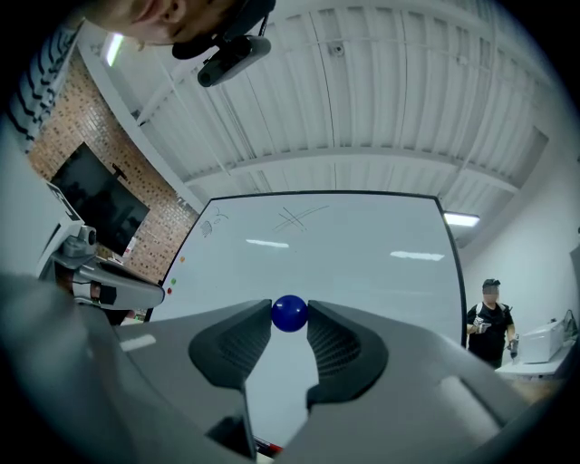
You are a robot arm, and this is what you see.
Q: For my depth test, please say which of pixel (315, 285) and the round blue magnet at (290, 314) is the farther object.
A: Pixel (315, 285).
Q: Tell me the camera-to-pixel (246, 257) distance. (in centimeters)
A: 47.9 cm.
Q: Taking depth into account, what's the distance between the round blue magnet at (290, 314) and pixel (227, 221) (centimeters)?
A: 62.2 cm.
